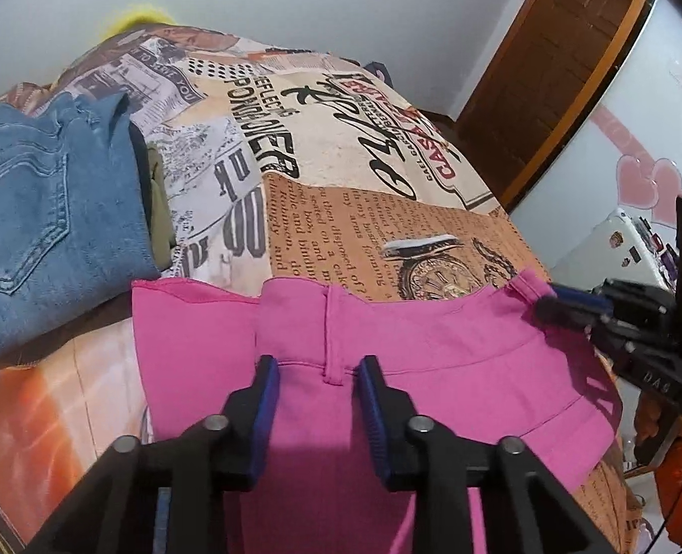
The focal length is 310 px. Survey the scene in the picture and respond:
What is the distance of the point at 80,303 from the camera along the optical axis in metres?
0.13

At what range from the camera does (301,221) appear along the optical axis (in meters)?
0.23

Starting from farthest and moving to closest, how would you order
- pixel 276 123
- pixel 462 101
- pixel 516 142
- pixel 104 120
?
1. pixel 462 101
2. pixel 516 142
3. pixel 276 123
4. pixel 104 120

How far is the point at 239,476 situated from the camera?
57 millimetres

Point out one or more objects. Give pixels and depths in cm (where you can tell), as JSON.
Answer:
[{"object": "printed bedspread", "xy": [344, 175], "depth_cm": 27.2}, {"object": "wooden door", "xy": [554, 70]}, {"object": "white cabinet", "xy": [620, 246]}]

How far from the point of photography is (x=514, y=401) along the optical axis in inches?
5.52

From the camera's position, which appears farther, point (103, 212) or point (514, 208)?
point (514, 208)

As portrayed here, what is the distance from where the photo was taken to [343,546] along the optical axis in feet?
0.25

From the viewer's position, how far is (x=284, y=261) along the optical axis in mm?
200

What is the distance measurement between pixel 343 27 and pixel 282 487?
1.70 meters

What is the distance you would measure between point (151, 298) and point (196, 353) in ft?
0.12

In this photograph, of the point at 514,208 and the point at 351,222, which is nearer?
the point at 351,222

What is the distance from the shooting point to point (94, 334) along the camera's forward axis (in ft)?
0.48

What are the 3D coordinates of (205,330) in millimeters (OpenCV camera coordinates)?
(-58, 23, 122)

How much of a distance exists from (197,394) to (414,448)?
0.269 ft

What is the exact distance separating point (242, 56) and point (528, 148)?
183.0 centimetres

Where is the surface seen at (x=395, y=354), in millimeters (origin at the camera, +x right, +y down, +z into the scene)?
(25, 35, 135)

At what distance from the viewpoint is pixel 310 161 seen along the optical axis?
10.15 inches
